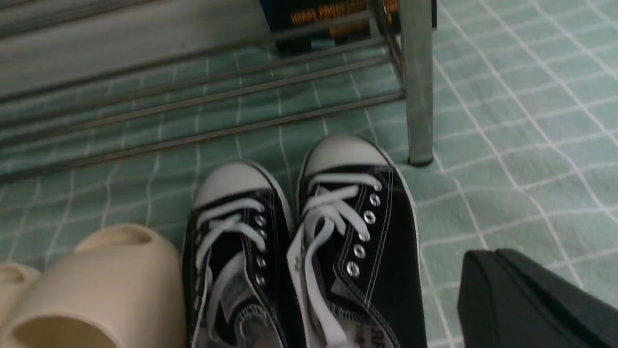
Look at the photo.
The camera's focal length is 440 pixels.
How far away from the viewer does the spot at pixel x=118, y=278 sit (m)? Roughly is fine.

0.32 meters

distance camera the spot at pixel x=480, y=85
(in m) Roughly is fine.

0.46 meters

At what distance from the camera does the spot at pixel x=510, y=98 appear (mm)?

434 millimeters

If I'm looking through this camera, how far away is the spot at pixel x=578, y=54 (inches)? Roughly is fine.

18 inches

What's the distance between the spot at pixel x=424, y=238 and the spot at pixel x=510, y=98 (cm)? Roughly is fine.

19 centimeters

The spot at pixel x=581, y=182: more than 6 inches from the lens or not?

Yes

